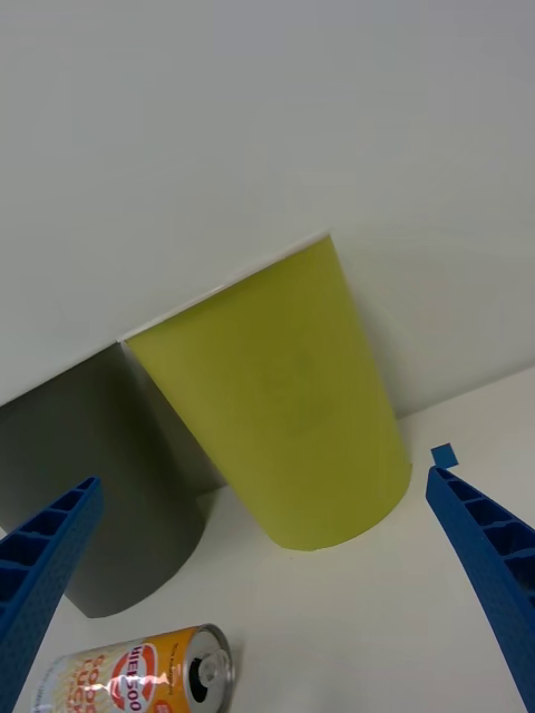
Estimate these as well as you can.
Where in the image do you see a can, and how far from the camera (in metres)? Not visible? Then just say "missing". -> 134,674, 0.26 m
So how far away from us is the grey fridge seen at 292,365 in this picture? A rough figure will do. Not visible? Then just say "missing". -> missing
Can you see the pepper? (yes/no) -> no
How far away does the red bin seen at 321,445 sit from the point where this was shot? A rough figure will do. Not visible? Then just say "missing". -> missing
